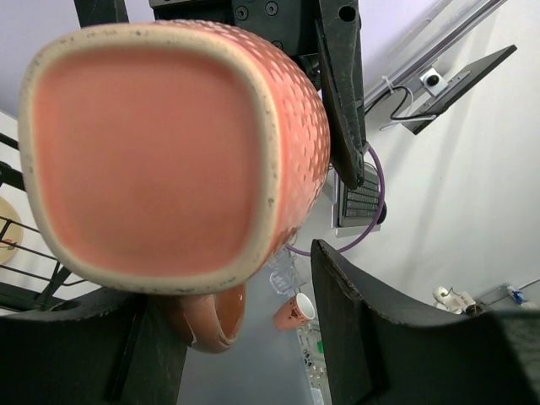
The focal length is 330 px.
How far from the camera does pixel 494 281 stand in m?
1.86

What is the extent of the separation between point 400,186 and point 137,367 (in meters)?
1.19

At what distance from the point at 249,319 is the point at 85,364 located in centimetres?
73.4

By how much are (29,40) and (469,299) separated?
46.55 inches

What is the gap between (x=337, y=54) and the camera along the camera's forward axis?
0.13 m

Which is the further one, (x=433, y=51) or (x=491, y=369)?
(x=433, y=51)

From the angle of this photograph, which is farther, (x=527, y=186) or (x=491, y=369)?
(x=527, y=186)

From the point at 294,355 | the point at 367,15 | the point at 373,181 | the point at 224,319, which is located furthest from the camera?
the point at 373,181

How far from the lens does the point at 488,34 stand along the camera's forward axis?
840 mm

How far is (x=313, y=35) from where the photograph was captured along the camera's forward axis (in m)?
0.17

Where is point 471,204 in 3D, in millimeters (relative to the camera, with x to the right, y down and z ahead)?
(815, 0, 1318)

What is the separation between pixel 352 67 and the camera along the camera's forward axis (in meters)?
0.13

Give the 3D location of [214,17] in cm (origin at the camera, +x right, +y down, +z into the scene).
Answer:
(-2.9, -10.0, 17.5)

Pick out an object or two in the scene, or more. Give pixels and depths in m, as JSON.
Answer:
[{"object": "brown handle", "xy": [212, 316], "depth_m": 0.094}]

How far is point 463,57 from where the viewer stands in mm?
871

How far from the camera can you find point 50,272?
49.1 centimetres

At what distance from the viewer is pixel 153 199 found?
6.1cm

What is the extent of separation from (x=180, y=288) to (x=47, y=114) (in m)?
0.04
